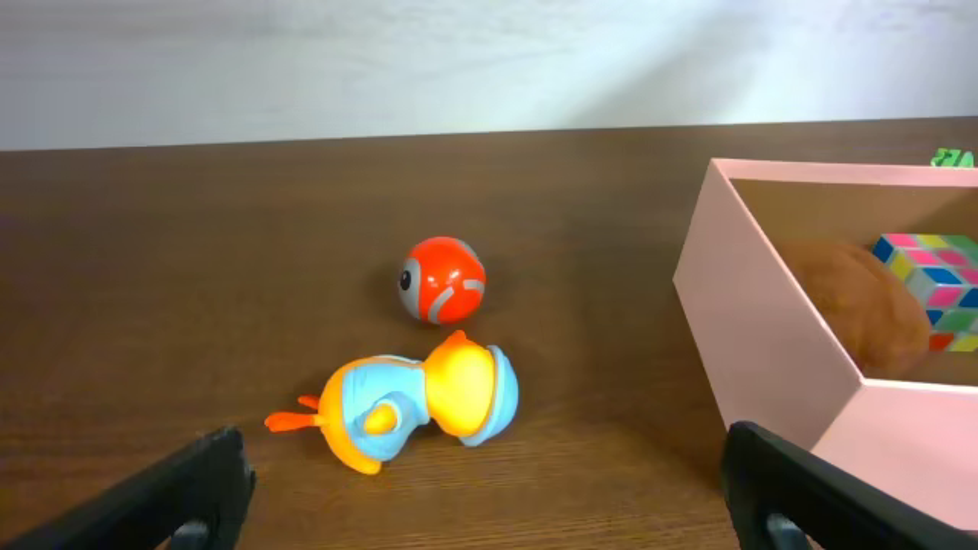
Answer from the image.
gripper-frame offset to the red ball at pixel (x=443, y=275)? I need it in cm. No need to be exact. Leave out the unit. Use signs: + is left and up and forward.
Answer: +3, -6, +21
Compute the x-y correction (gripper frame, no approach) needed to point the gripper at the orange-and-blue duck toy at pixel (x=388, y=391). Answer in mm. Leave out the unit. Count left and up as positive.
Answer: +49, -82
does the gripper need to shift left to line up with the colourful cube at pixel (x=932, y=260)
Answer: no
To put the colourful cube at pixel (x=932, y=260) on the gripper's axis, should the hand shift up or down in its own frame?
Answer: down
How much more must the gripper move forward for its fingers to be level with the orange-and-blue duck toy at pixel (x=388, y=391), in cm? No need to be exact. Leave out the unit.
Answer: 12
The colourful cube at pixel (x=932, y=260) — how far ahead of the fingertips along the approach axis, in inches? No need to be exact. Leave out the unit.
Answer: 8
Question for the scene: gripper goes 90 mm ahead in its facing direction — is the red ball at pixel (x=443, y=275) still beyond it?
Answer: yes
